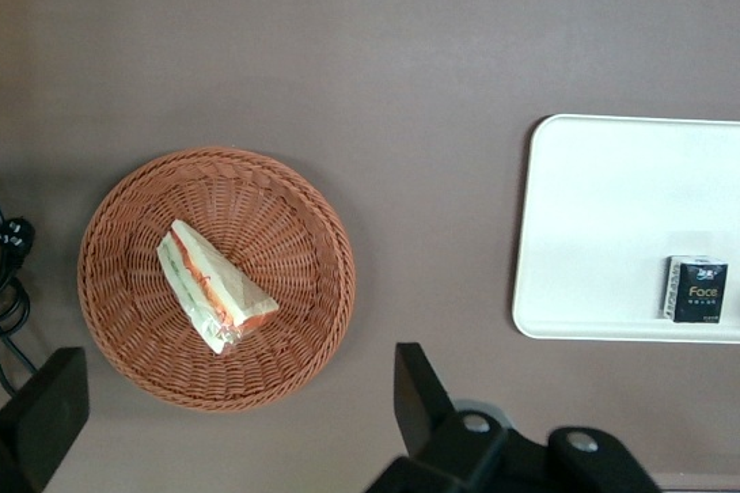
1. If the gripper fingers can only open to 70 centimeters, is the reddish-brown woven basket at (255,209) narrow enough to fit between them?
yes
2. Judging by the image, which way, down or up, should the reddish-brown woven basket at (255,209) go to reach the sandwich?
down
